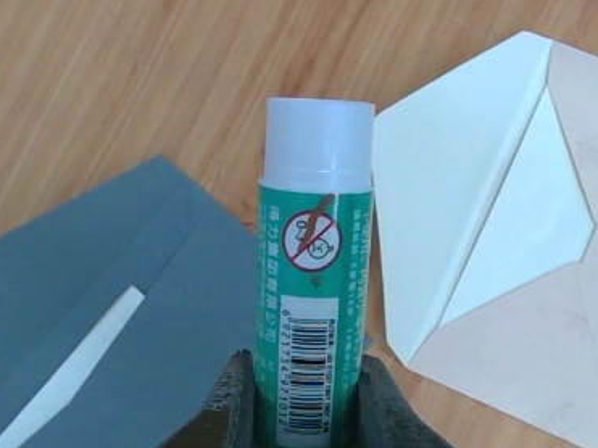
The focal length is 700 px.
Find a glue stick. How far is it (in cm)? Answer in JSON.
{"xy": [316, 176], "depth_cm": 10.8}
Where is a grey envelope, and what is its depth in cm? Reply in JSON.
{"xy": [4, 310], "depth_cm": 30.5}
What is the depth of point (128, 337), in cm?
31.0
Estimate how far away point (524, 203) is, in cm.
30.4
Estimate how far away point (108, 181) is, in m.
0.303
